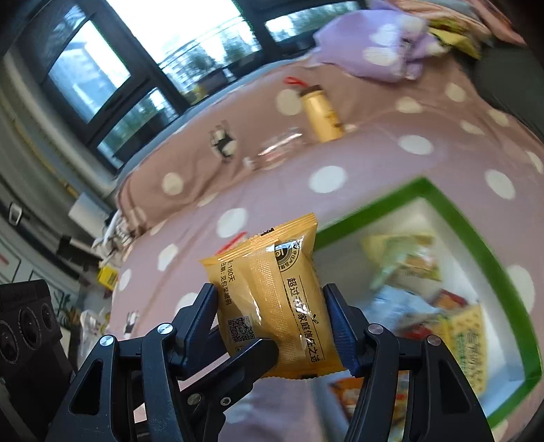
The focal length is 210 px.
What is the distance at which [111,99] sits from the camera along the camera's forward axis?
2.648ft

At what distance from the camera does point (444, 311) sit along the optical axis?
0.14 meters

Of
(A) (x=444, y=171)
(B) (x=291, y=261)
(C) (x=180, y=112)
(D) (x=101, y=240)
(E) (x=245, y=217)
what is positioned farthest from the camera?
(C) (x=180, y=112)

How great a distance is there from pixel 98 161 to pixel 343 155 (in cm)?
146.4

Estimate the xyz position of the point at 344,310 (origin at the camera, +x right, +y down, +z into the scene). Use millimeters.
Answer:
(33, 40, 86)

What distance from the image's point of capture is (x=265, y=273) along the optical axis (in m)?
0.11

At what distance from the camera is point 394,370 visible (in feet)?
0.16

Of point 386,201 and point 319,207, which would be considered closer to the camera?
point 386,201

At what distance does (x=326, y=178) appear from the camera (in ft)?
1.26

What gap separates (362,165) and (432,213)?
17.5cm

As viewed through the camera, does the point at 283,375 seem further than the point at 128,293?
No

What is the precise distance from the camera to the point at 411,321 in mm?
150

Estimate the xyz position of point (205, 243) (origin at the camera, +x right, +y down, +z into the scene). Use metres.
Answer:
(-0.137, 0.046, 0.426)

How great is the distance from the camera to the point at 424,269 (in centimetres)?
17.6

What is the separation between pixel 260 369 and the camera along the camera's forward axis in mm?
85

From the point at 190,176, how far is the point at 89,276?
1450 mm

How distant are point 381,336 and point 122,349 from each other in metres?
0.10

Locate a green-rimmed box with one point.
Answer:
(454, 217)
